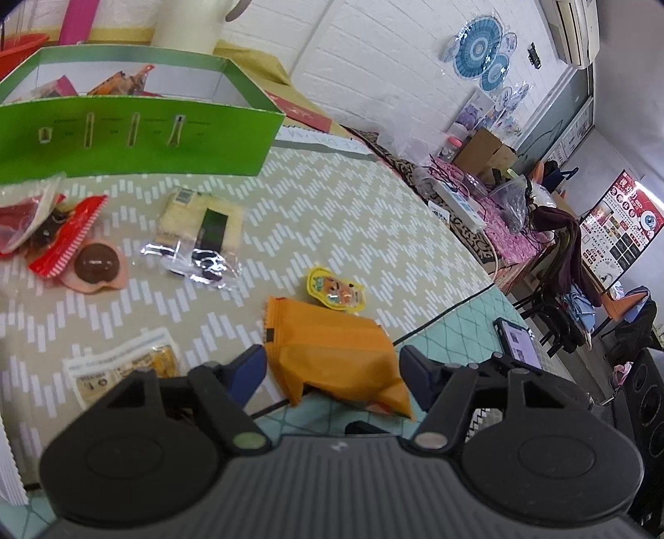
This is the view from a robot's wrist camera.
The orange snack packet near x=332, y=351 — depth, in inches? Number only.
6.1
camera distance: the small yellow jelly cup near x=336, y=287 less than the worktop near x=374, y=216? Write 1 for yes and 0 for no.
1
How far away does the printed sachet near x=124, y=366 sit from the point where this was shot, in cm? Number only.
11.8
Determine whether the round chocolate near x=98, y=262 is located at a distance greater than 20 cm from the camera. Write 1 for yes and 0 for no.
0
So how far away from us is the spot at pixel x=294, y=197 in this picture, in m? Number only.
0.288
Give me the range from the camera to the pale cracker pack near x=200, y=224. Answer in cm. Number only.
18.4
